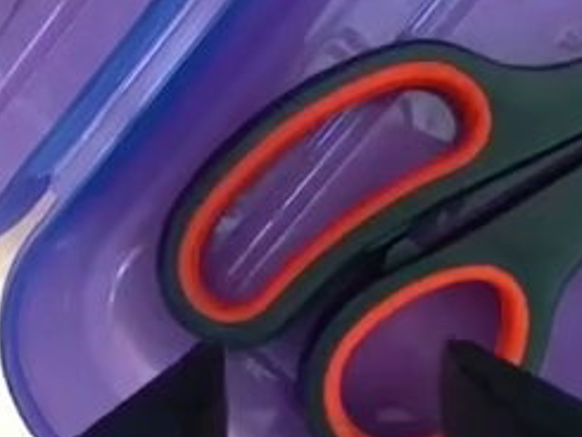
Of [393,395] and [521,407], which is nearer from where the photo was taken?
[521,407]

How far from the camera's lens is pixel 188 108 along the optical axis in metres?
0.13

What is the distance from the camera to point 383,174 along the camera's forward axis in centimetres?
13.6

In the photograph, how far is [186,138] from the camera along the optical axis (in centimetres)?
13.5

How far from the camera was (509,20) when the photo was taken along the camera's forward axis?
0.444 ft

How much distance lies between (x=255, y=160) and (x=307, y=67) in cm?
2.1

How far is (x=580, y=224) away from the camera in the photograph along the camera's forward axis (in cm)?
12.7

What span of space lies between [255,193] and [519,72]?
49 millimetres

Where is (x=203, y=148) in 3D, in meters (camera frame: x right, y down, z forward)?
(-0.016, -0.012, 0.136)

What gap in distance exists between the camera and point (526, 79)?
0.418 ft

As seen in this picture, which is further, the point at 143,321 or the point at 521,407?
the point at 143,321

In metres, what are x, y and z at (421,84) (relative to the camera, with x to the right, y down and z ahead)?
(0.021, -0.022, 0.127)

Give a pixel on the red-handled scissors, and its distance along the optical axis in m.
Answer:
(459, 248), 0.125 m

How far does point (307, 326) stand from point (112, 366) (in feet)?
0.12

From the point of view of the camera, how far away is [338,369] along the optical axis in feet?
0.42

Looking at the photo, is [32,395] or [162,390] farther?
[32,395]

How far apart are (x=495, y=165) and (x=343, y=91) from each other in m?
0.03

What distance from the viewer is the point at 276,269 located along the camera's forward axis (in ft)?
0.45
